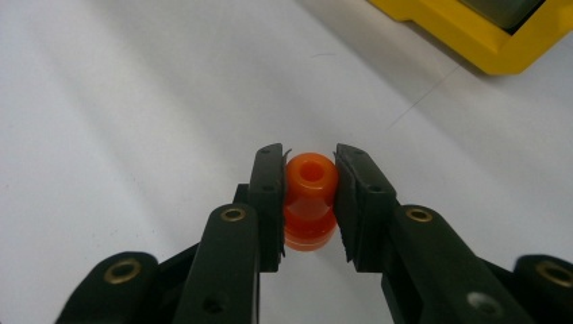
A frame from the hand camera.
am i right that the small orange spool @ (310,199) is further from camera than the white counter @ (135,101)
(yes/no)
No
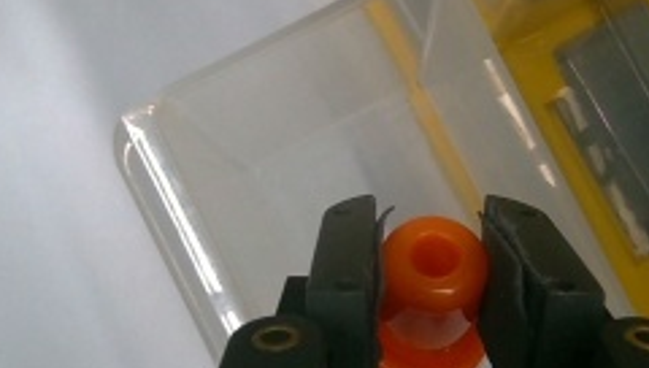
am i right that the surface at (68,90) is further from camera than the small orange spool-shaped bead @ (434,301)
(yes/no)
Yes
